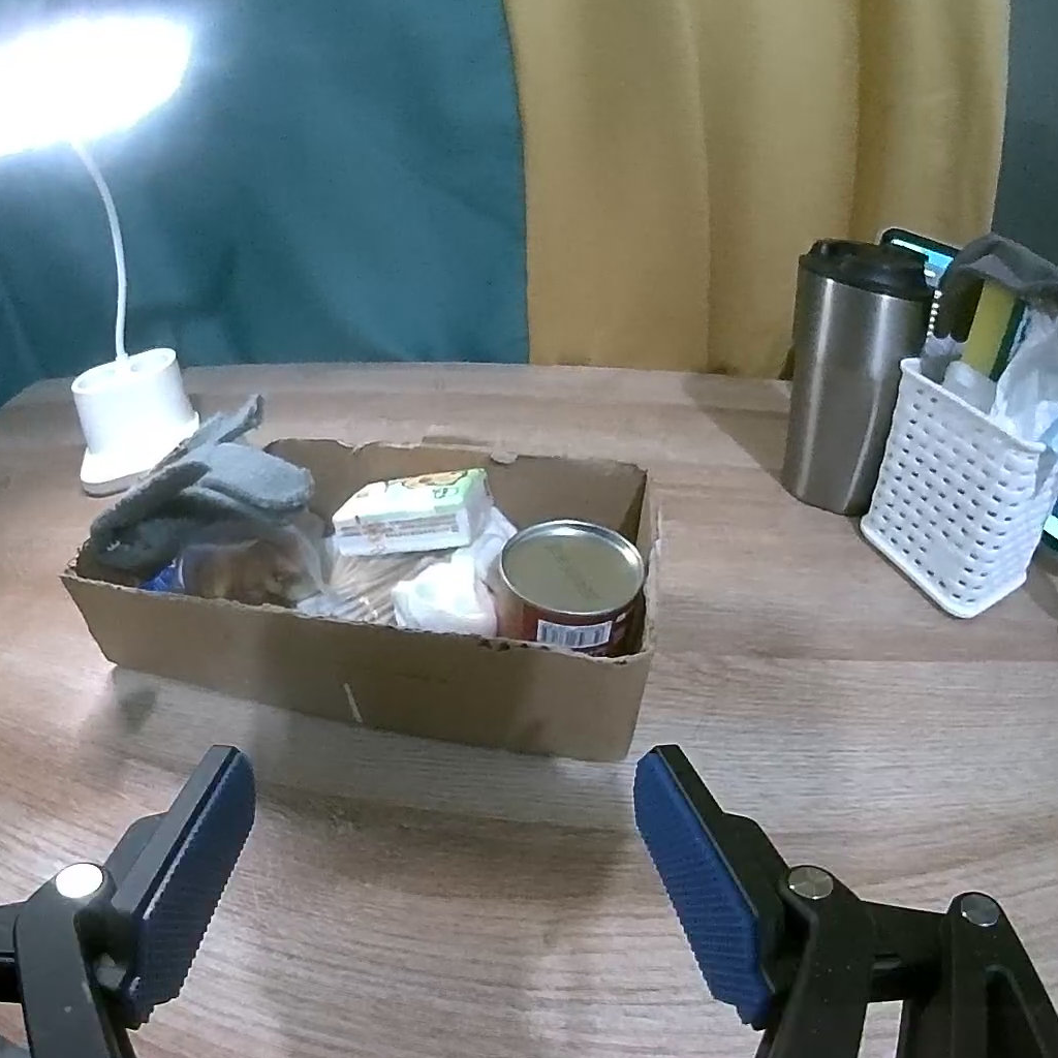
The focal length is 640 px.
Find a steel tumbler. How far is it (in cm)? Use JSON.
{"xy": [851, 382], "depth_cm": 30.0}
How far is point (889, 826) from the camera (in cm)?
20.0
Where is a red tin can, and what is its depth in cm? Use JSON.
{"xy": [572, 579], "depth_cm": 23.2}
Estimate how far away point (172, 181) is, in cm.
46.4
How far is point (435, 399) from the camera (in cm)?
51.3
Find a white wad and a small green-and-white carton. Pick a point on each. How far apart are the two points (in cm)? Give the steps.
White wad: at (448, 599), depth ~ 25.5 cm
Small green-and-white carton: at (417, 511), depth ~ 27.3 cm
Gap across the image ~ 4.0 cm
Depth gap = 27.3 - 25.5 = 1.8 cm
Straight-line distance = sqrt(gap across the image**2 + depth gap**2) = sqrt(4.0**2 + 1.8**2) = 4.4 cm
